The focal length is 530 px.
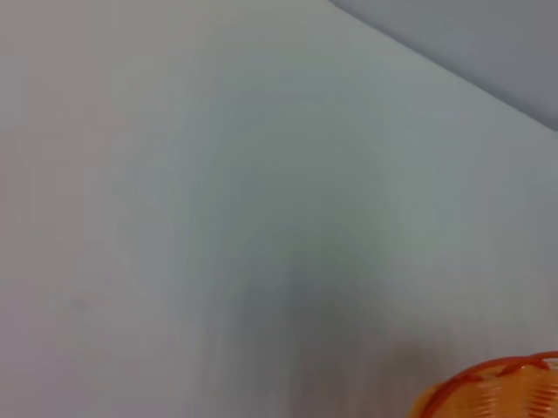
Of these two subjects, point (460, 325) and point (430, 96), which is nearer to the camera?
point (460, 325)

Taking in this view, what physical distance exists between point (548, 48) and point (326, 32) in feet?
0.637

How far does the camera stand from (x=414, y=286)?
317 mm

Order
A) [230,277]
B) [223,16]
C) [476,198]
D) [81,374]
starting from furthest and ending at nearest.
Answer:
[476,198] → [223,16] → [230,277] → [81,374]

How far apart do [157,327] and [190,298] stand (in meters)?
0.020

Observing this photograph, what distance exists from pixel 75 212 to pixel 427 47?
1.039 ft

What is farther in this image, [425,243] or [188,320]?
[425,243]

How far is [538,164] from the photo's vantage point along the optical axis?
0.477m

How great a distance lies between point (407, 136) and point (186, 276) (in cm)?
21.1

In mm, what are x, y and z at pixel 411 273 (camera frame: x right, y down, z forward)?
(83, 38, 319)

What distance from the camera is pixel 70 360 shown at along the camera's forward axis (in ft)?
0.627

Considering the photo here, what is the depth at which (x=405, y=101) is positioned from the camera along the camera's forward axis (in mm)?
390

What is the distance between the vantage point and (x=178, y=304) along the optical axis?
22.4 cm

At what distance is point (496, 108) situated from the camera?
47.1 cm

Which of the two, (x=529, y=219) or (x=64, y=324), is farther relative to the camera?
(x=529, y=219)

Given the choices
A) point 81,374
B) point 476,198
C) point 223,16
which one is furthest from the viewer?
point 476,198

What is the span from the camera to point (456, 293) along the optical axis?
1.108 feet

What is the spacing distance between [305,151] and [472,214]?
5.93 inches

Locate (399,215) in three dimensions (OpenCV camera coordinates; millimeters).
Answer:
(80, 3, 335)

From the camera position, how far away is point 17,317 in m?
0.187

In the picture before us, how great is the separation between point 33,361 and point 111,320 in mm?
31

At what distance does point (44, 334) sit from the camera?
18.9 cm

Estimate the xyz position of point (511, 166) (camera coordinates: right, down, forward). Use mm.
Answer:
(198, -37, 446)
